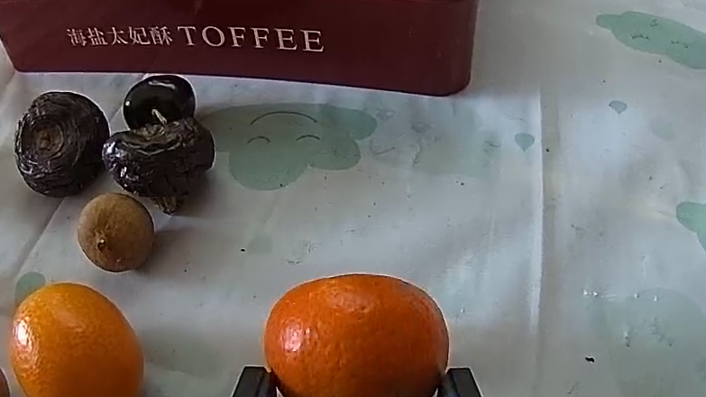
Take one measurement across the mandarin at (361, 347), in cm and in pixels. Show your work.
Actual size ≈ 4.0 cm
Edges: (262, 347), (449, 347)
Size in pixels = 449 − 262 = 187 px
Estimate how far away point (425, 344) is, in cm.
11.0
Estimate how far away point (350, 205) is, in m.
0.178
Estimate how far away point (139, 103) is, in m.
0.188
